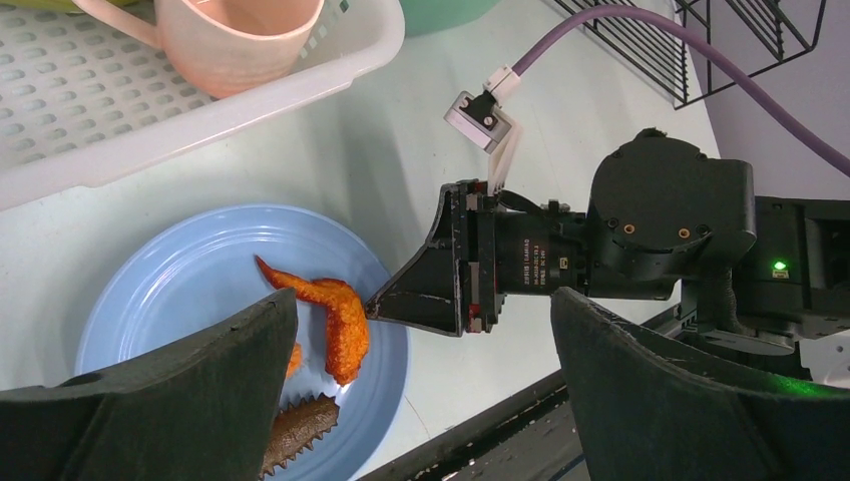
Which direction, left or right, would you tug the cup located at x=232, y=42 to get it farther from the middle of the image? Answer: left
If a right-to-left scan line sweeps across the photo, does it pass the gripper after or before the cup located at x=232, y=42? Answer: before
